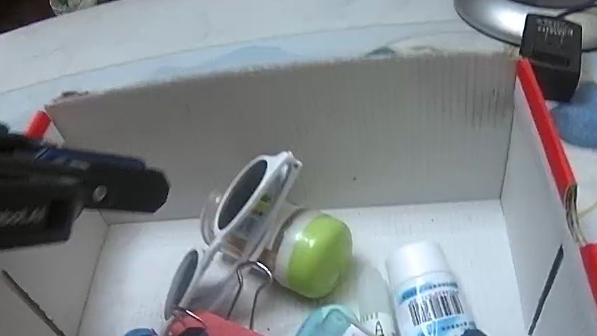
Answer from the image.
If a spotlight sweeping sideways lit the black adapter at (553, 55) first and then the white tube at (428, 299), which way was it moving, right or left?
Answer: Left.
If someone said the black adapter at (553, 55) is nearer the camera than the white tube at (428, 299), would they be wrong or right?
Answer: Wrong.
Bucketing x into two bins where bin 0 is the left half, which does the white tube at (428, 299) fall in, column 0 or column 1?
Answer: Column 1.
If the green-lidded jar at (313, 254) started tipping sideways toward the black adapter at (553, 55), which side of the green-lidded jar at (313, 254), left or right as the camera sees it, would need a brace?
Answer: Right.
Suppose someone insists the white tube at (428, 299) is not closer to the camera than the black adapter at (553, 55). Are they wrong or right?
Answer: Wrong.
